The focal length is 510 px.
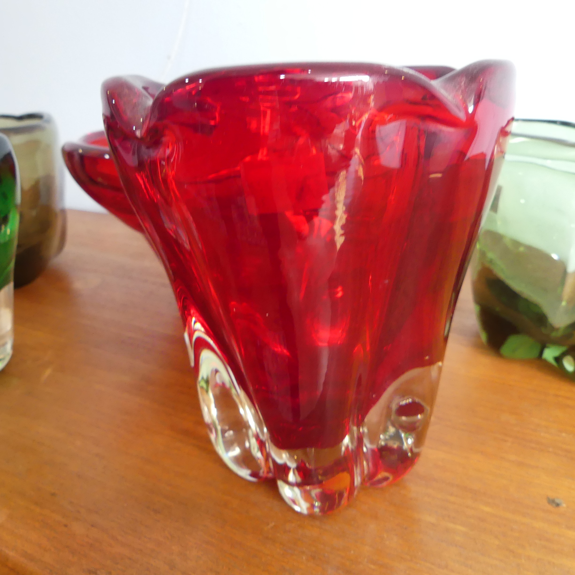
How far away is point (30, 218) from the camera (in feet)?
1.09

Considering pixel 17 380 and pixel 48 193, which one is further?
pixel 48 193

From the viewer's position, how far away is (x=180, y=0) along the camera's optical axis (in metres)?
0.38

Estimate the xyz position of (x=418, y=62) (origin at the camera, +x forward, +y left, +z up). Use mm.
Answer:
(336, -87, 149)

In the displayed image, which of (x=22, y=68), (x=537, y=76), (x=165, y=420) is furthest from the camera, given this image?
(x=22, y=68)

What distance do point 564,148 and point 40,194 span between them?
306 millimetres

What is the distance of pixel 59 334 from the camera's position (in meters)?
0.29

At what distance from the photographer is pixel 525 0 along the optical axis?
302mm

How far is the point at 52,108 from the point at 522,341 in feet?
1.56

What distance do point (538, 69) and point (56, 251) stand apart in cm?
35

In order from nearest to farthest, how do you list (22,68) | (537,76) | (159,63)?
(537,76), (159,63), (22,68)

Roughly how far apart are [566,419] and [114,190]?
0.70ft

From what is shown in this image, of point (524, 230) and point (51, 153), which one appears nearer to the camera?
point (524, 230)

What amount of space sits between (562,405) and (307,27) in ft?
0.94

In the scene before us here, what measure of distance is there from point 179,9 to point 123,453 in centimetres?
33

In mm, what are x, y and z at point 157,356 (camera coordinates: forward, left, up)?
(271, 70, -37)

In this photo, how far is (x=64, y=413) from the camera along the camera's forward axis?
231 millimetres

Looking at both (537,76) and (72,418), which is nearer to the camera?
(72,418)

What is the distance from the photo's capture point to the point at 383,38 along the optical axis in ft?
1.11

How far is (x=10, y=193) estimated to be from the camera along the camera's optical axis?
23 cm

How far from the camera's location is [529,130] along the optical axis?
23 centimetres

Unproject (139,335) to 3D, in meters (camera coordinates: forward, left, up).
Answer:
(0.29, 0.09, -0.03)

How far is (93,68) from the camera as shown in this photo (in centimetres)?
45
